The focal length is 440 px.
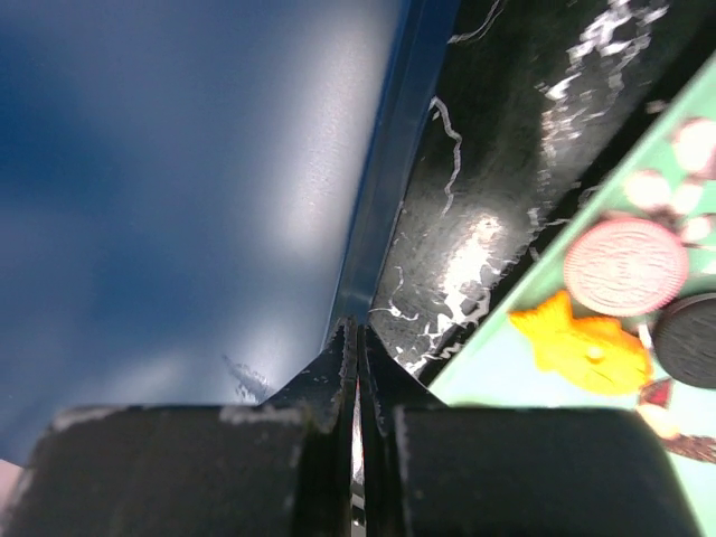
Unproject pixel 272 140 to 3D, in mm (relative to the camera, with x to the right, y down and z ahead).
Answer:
(-35, -52, 170)

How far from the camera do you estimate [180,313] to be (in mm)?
211

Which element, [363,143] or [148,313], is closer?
[363,143]

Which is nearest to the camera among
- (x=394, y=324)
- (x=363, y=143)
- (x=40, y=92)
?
(x=363, y=143)

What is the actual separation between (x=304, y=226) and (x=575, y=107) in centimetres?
12.0

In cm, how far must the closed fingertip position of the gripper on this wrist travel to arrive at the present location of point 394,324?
10.1

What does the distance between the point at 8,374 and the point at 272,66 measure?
247 millimetres

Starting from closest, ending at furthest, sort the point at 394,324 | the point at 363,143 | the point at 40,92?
the point at 363,143, the point at 40,92, the point at 394,324

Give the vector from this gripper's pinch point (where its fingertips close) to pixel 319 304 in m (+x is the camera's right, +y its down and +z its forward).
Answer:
(-0.017, -0.005, 0.045)

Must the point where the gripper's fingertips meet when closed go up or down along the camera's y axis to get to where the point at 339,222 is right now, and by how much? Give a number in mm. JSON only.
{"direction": "up", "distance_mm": 40}

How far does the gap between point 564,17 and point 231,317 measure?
0.19m

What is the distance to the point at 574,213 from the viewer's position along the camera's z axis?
19.3 centimetres

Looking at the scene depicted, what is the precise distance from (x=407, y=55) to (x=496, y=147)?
58 mm

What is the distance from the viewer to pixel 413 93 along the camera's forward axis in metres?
0.18

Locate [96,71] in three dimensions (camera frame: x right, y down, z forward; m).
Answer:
(-0.109, -0.083, 0.178)

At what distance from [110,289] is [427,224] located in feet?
0.53

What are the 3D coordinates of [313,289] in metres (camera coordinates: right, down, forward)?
(-0.021, 0.007, 0.192)

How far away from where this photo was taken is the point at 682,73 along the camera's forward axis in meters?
0.16

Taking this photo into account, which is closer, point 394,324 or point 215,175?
point 215,175

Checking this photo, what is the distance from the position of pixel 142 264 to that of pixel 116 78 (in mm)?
80

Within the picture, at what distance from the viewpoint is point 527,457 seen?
3.1cm

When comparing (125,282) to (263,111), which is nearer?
(263,111)

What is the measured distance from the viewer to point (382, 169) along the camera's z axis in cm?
18.2

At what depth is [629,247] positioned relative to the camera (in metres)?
0.18

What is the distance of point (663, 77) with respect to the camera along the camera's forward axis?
0.16 metres

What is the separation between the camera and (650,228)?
17.2cm

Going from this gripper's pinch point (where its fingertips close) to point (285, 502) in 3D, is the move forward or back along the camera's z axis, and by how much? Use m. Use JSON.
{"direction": "back", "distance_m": 0.117}
